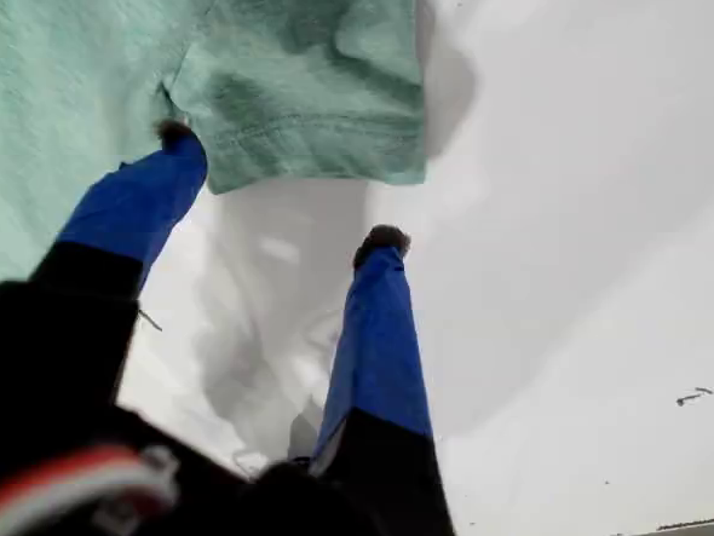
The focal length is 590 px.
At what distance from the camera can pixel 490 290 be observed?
0.247 m

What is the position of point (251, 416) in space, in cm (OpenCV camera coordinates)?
(-6.5, 9.2, 36.6)

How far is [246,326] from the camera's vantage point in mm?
313

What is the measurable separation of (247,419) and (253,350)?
0.218 feet

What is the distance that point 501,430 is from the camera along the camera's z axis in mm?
301

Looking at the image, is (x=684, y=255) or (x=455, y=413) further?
(x=455, y=413)

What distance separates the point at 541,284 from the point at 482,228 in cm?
3.5

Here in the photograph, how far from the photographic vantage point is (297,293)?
289mm

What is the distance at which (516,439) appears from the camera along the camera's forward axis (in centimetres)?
30.4

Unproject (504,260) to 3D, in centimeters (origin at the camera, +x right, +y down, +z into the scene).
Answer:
(5.9, -0.3, 23.7)

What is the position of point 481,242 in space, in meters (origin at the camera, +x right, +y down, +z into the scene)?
(0.049, -0.010, 0.234)

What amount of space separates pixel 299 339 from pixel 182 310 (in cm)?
6.5

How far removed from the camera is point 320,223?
25.6 centimetres

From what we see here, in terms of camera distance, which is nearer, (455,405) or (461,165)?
(461,165)

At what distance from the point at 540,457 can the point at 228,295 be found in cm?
18.3

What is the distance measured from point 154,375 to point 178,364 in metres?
0.024

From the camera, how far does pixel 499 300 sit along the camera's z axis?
0.249 meters

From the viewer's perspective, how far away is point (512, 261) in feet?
0.774

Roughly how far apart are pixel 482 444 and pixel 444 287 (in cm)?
10.9

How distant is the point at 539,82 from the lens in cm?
19.1
